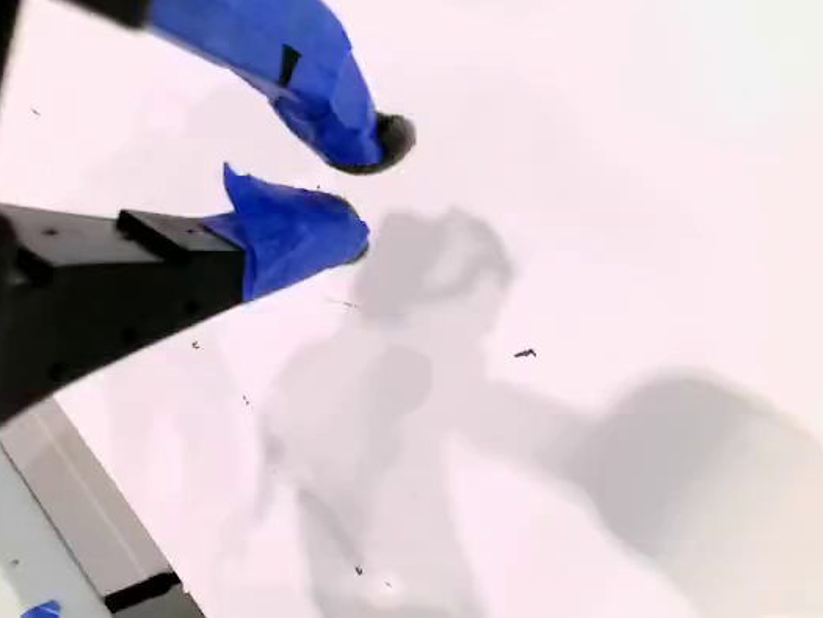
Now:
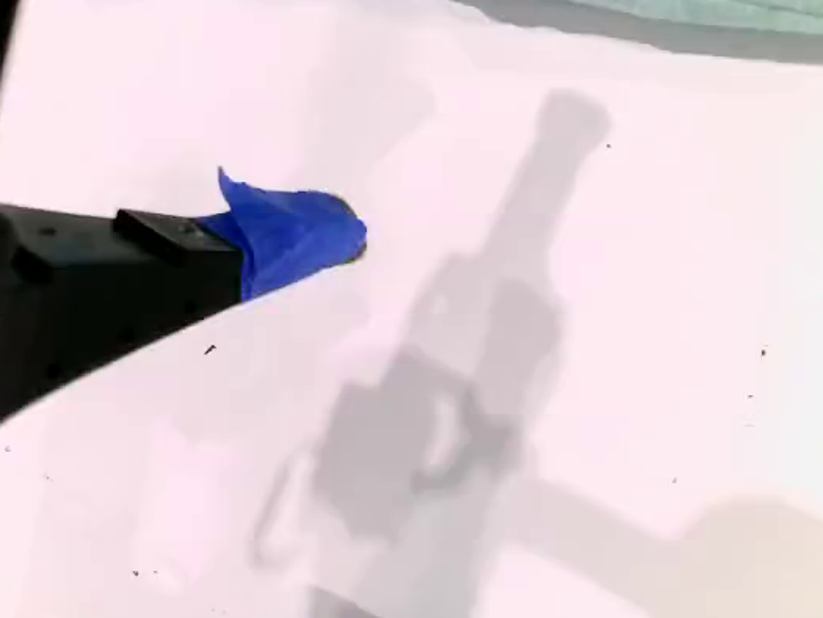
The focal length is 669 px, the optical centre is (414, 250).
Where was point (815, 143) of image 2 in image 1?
out of view
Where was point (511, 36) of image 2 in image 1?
out of view
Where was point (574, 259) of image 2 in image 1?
out of view
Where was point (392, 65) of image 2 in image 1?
out of view
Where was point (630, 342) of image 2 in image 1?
out of view
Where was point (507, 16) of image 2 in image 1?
out of view
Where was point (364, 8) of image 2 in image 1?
out of view
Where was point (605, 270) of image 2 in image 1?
out of view
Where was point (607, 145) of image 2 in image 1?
out of view
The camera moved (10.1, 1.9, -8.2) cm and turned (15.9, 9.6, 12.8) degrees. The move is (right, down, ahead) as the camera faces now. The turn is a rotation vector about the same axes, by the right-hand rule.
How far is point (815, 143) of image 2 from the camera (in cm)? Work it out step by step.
Same point in image 1: out of view, so can't triangulate
Estimated depth: about 16.6 cm
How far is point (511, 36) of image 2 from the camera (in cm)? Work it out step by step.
Same point in image 1: out of view, so can't triangulate
Estimated depth: about 21.6 cm
